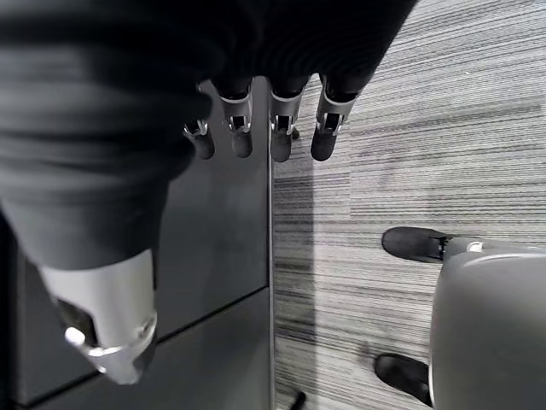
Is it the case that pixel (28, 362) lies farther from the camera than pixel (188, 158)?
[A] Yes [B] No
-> [A]
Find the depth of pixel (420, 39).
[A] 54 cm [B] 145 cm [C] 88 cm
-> [A]
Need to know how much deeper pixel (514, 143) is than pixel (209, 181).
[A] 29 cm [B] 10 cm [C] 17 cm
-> [C]
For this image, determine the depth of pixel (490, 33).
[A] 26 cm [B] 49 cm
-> [B]
